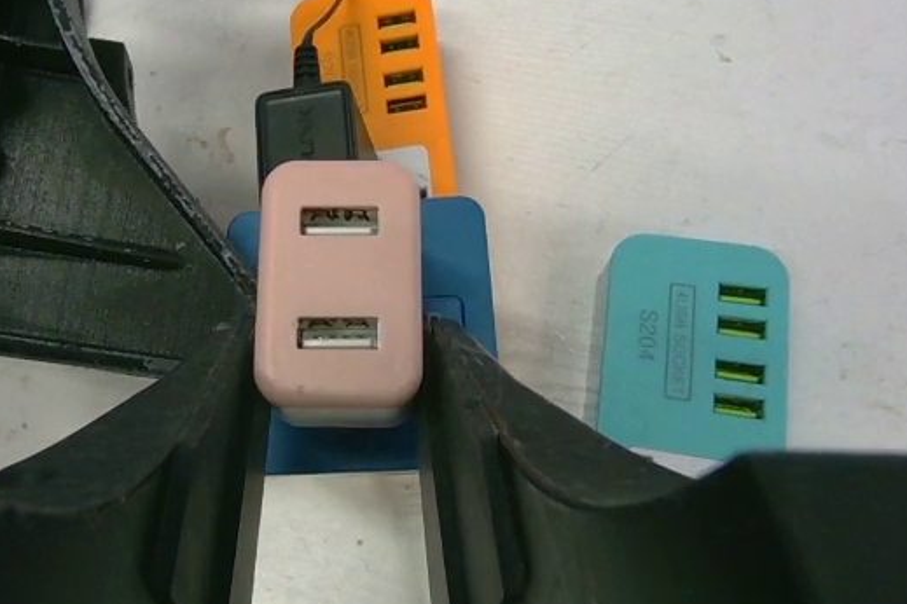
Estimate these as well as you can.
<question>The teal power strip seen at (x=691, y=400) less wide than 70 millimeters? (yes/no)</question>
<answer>Yes.</answer>
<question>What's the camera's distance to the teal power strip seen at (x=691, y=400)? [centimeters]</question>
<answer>20.6</answer>
